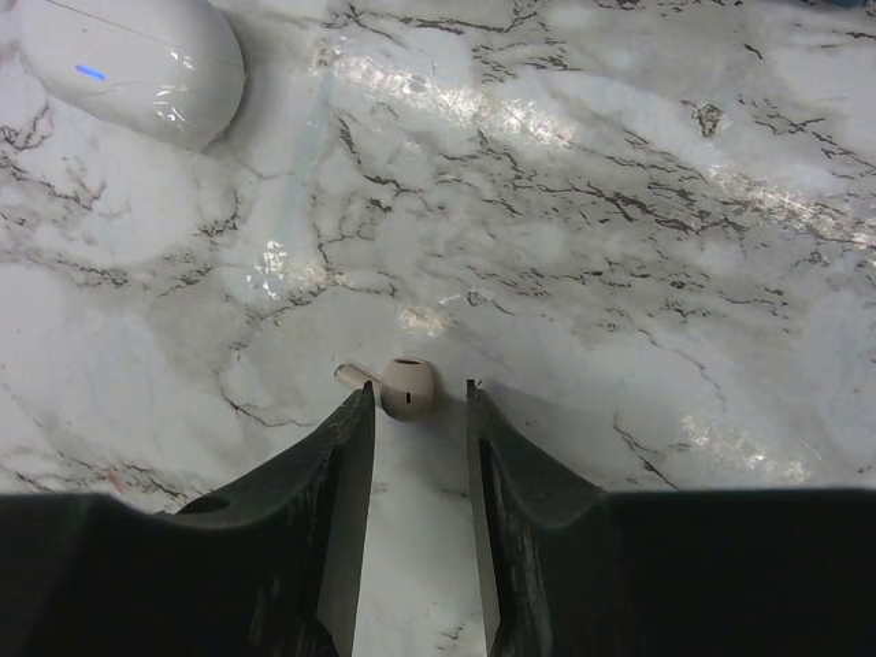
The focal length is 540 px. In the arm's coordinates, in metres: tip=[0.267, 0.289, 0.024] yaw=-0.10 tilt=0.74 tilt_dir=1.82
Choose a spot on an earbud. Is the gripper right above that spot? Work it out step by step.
Earbud: at (405, 383)
Spot straight below the gripper: (426, 396)
Offset right in the picture: about -0.005 m
Offset up in the picture: about 0.003 m
Picture right, in the arm's axes = (cos(yaw), sin(yaw)) = (cos(-0.10), sin(-0.10)) = (0.995, -0.100)
Picture up, in the arm's axes = (-sin(yaw), cos(yaw)) = (0.100, 0.995)
Move = offset right * picture right + offset up * picture up = -0.005 * (0.995, -0.100) + 0.003 * (0.100, 0.995) = (-0.005, 0.003) m
New position = tip + move = (0.267, 0.289) + (-0.005, 0.003) = (0.262, 0.292) m
Distance to move = sqrt((-0.005)^2 + 0.003^2) = 0.006 m
Lined up (within 0.02 m)? 0.006 < 0.02, so yes
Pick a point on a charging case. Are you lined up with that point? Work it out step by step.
Charging case: at (153, 67)
Spot straight below the gripper: (426, 396)
Offset right in the picture: about -0.064 m
Offset up in the picture: about 0.089 m
Picture right, in the arm's axes = (cos(yaw), sin(yaw)) = (cos(-0.10), sin(-0.10)) = (0.995, -0.100)
Picture up, in the arm's axes = (-sin(yaw), cos(yaw)) = (0.100, 0.995)
Move = offset right * picture right + offset up * picture up = -0.064 * (0.995, -0.100) + 0.089 * (0.100, 0.995) = (-0.055, 0.095) m
New position = tip + move = (0.267, 0.289) + (-0.055, 0.095) = (0.212, 0.384) m
Distance to move = sqrt((-0.055)^2 + 0.095^2) = 0.110 m
Lined up (within 0.02 m)? 0.110 >= 0.02, so no
